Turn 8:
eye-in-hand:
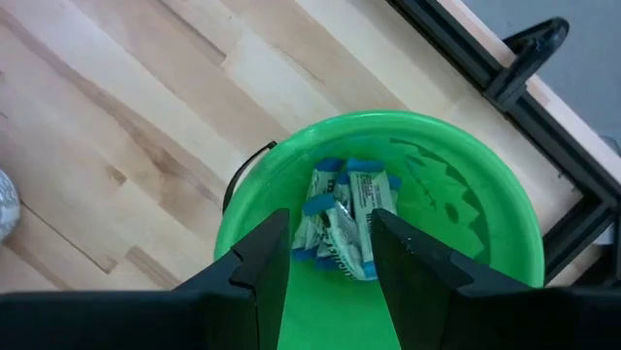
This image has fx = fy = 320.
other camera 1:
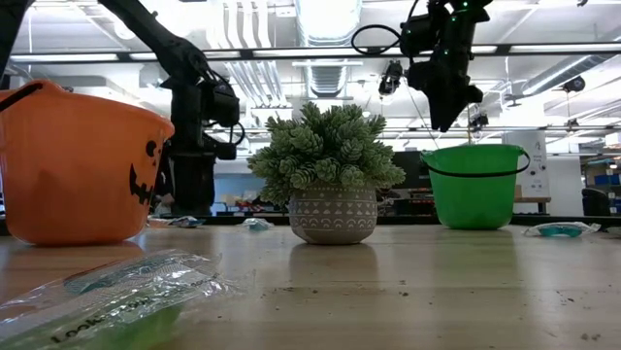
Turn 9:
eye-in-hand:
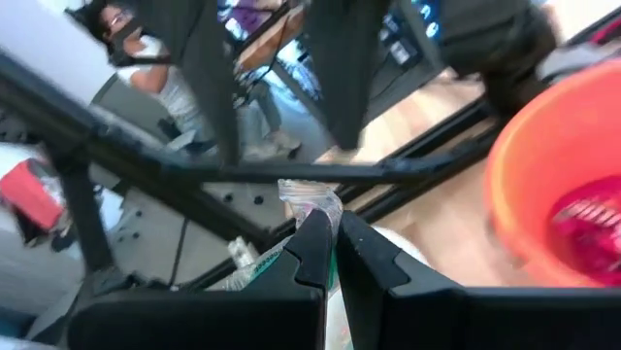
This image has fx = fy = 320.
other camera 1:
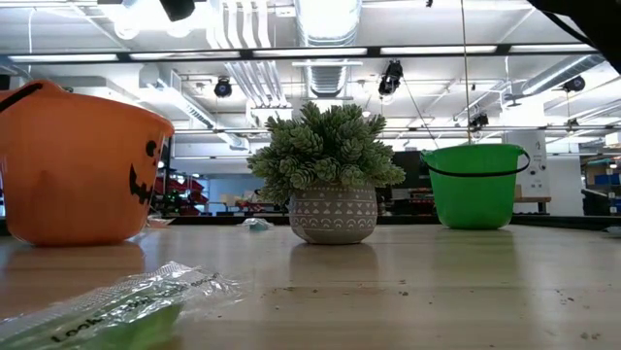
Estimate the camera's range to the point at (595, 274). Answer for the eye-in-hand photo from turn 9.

212 millimeters

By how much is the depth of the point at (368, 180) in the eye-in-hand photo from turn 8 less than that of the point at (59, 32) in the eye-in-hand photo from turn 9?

1767 millimeters

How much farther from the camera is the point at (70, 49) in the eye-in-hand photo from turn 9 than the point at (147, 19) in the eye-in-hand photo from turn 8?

1803 millimeters

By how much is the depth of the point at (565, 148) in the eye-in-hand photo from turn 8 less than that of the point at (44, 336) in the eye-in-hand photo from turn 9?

2883 millimeters

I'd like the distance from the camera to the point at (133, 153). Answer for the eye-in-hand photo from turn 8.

288 millimeters

